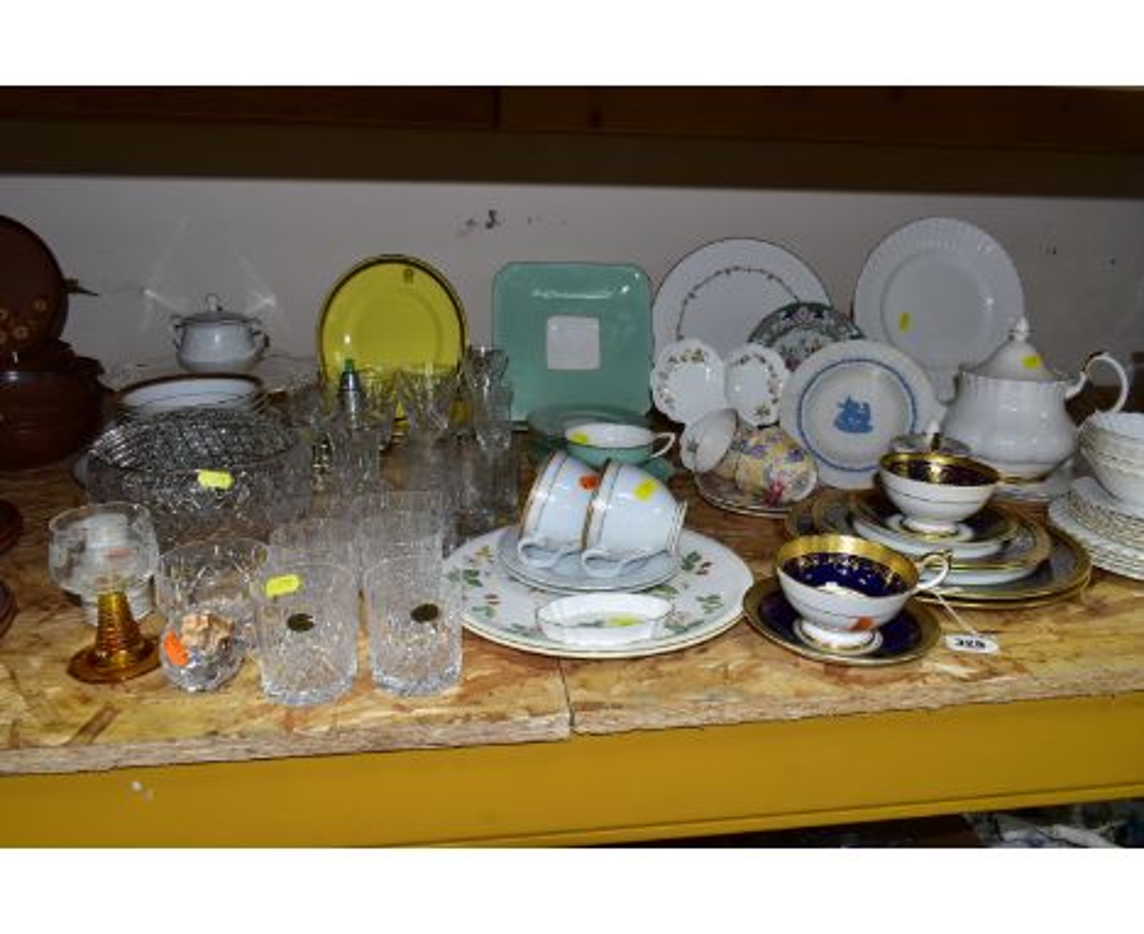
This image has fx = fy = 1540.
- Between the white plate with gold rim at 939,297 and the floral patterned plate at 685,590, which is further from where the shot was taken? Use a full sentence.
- Comparing the white plate with gold rim at 939,297 and the floral patterned plate at 685,590, the more distant object is the white plate with gold rim.
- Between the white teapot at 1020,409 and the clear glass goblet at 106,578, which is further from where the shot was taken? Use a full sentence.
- Comparing the white teapot at 1020,409 and the clear glass goblet at 106,578, the more distant object is the white teapot.
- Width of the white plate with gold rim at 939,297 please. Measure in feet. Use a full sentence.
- Measured across, the white plate with gold rim at 939,297 comes to 0.7ft.
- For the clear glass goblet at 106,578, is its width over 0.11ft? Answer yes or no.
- Yes.
